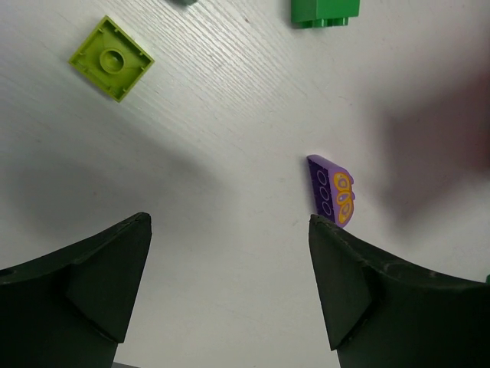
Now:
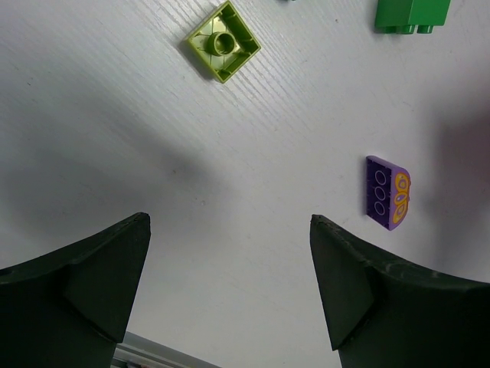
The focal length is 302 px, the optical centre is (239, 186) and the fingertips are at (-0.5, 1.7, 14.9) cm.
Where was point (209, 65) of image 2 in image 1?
[101, 84]
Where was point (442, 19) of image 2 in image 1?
[355, 10]
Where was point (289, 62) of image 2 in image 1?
[201, 69]
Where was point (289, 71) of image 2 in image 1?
[202, 78]
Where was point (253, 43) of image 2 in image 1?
[144, 57]
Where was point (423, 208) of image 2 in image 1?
[379, 202]
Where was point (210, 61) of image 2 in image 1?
[102, 80]
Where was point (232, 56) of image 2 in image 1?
[126, 71]
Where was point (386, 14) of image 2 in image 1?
[299, 8]
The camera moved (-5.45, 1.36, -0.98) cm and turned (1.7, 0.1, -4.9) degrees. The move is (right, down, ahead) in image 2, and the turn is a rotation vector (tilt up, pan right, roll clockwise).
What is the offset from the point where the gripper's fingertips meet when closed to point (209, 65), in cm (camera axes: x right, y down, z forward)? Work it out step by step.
Same point in image 1: (101, 84)
Lens distortion: small
Corrected for the turn = (101, 84) rotated by (-1.7, -0.1, 4.9) degrees = (111, 83)
Parallax in x = 111 - 209 = -98 px
Pixels from centre = 111 - 239 = -128 px
Depth = (focal length * move right - pixels from centre * move ahead) / parallax = (302 * (-5.45) - (-128) * (-0.98)) / (-98) = (-1645.9 - 125.44) / (-98) = -1771.34 / (-98) = 18.1 cm
Right of the camera = (x - centre x) * depth / focal length = (209 - 239) * 18.1 / 302 = -1.8 cm
Down from the camera = (y - centre y) * depth / focal length = (65 - 186) * 18.1 / 302 = -7.3 cm
Offset = (right, down, depth) - fingertips = (-1.8, -7.3, 18.1) - (-0.5, 1.7, 14.9) = (-1.3, -9.0, 3.2) cm
Between the fingers? no
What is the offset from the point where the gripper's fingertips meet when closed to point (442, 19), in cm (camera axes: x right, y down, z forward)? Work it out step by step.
Same point in image 1: (355, 10)
Lens distortion: small
Corrected for the turn = (355, 10) rotated by (-1.7, -0.1, 4.9) degrees = (367, 32)
Parallax in x = 367 - 442 = -75 px
Pixels from centre = 367 - 239 = 128 px
Depth = (focal length * move right - pixels from centre * move ahead) / parallax = (302 * (-5.45) - 128 * (-0.98)) / (-75) = (-1645.9 - (-125.44)) / (-75) = -1520.46 / (-75) = 20.3 cm
Right of the camera: about 13.9 cm
Down from the camera: about -11.4 cm
Offset = (right, down, depth) - fingertips = (13.9, -11.4, 20.3) - (-0.5, 1.7, 14.9) = (14.4, -13.1, 5.4) cm
Between the fingers? no
